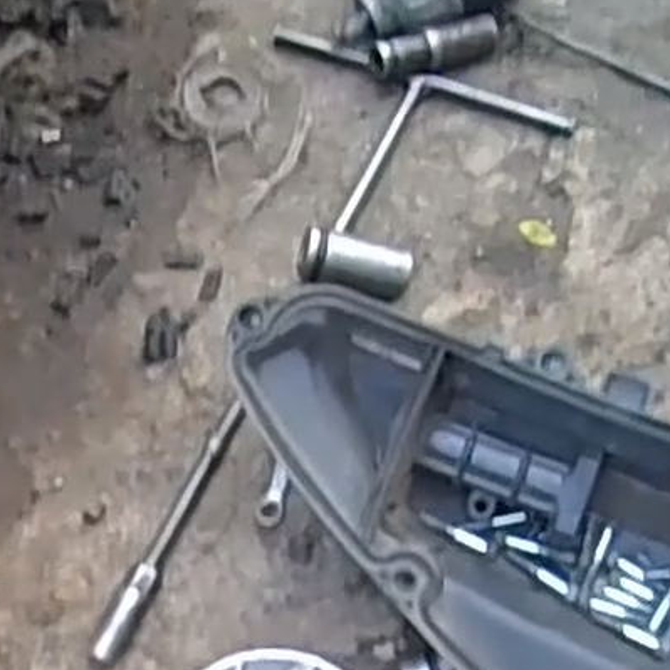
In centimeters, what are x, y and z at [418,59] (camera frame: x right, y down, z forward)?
(4.9, -16.3, 72.6)

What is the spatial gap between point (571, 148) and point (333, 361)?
0.670ft

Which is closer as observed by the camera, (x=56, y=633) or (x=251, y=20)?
(x=56, y=633)

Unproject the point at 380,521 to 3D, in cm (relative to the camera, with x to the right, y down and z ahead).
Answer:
(2.2, 8.8, 59.4)

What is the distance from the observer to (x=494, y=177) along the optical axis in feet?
2.344

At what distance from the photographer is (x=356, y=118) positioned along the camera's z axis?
0.737 m

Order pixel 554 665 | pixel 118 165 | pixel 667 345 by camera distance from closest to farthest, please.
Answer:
pixel 554 665
pixel 667 345
pixel 118 165

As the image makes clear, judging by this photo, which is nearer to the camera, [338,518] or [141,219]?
[338,518]

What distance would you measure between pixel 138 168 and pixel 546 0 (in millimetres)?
279

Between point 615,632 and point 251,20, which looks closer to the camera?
point 615,632

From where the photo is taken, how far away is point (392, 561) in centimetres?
57.8

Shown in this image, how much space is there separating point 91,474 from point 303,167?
0.691 feet

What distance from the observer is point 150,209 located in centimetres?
73.1

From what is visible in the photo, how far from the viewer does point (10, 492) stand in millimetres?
661

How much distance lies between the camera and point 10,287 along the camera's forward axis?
0.715m

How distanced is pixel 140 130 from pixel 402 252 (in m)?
0.186

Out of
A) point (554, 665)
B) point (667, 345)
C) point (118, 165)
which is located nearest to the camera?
point (554, 665)

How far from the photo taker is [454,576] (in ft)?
1.990

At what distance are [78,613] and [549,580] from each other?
233mm

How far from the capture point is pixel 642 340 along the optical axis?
670 mm

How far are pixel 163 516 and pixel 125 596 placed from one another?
47 millimetres

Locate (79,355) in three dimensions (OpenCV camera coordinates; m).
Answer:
(-0.138, 0.011, 0.696)

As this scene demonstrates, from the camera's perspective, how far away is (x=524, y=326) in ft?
2.223
